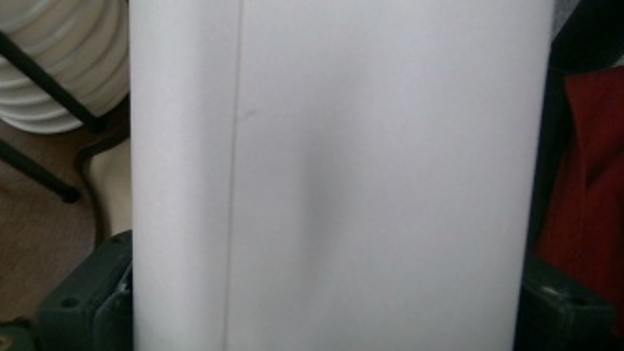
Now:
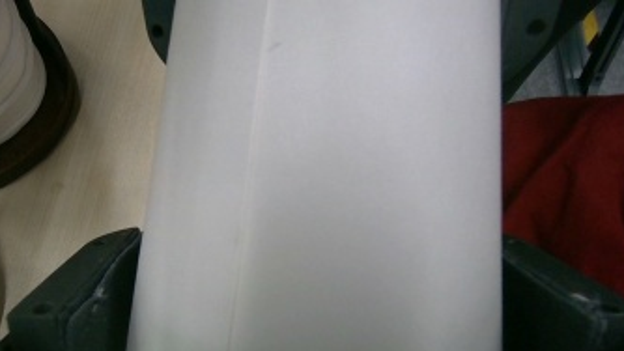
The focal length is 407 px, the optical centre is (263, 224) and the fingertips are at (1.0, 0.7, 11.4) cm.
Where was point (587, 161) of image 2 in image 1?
out of view
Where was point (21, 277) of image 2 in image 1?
[124, 225]
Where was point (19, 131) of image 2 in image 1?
[121, 102]
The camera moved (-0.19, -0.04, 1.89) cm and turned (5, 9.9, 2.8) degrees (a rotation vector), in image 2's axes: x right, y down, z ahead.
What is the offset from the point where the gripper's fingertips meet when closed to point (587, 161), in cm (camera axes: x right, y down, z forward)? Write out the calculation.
In image 1: out of view, so can't triangulate
Depth by eye ≈ 24.0 cm
Right of the camera ≈ 19.3 cm
Down from the camera ≈ -3.8 cm
From the fingertips = (right, down, depth) - fingertips = (19.3, -3.8, 24.0) - (1.0, 0.7, 11.4) = (18.3, -4.5, 12.6) cm
Would the fingertips close on that exact spot? no
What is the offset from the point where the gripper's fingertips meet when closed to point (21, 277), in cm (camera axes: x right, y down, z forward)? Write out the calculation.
In image 1: (124, 225)
Lens distortion: small, but the point shifts too little to triangulate reliably
Depth by eye ≈ 17.2 cm
Right of the camera = (x - centre x) · depth / focal length = (21 - 263) · 17.2 / 407 = -10.2 cm
Down from the camera = (y - centre y) · depth / focal length = (277 - 224) · 17.2 / 407 = 2.2 cm
From the fingertips = (right, down, depth) - fingertips = (-10.2, 2.2, 17.2) - (1.0, 0.7, 11.4) = (-11.2, 1.5, 5.8) cm
Would the fingertips close on that exact spot? no
